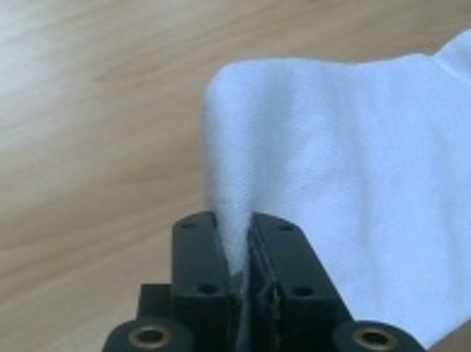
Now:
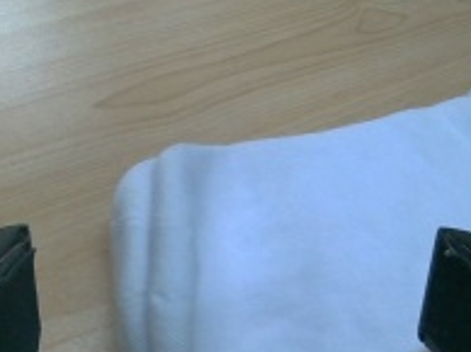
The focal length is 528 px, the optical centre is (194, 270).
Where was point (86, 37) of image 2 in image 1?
[82, 30]
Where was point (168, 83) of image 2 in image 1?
[152, 58]
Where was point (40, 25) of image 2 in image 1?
[44, 25]
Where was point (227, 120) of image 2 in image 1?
[201, 80]
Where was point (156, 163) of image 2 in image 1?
moved
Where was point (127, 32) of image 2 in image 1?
[115, 23]
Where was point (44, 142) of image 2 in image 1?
[56, 110]
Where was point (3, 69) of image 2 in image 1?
[19, 60]
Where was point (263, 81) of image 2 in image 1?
[230, 48]
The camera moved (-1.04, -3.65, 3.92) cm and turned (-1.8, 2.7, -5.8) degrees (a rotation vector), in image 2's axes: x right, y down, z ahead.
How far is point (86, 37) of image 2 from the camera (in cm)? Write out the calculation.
Same point in image 1: (82, 30)
Lens distortion: small
Without the rotation = (82, 30) rotated by (1.8, -2.7, 5.8) degrees = (80, -5)
Shift in y = -5 - 37 = -42 px
Pixels from centre = -5 - 270 = -275 px
Depth = (focal length * move down - pixels from centre * move ahead) / shift = (528 * (-3.65) - (-275) * 3.92) / (-42) = (-1927.2 - (-1078)) / (-42) = -849.2 / (-42) = 20.2 cm
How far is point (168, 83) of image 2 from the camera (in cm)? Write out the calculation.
Same point in image 1: (152, 58)
Lens distortion: small
Without the rotation = (152, 58) rotated by (1.8, -2.7, 5.8) degrees = (149, 33)
Shift in y = 33 - 83 = -50 px
Pixels from centre = 33 - 270 = -237 px
Depth = (focal length * move down - pixels from centre * move ahead) / shift = (528 * (-3.65) - (-237) * 3.92) / (-50) = (-1927.2 - (-929.04)) / (-50) = -998.16 / (-50) = 20.0 cm
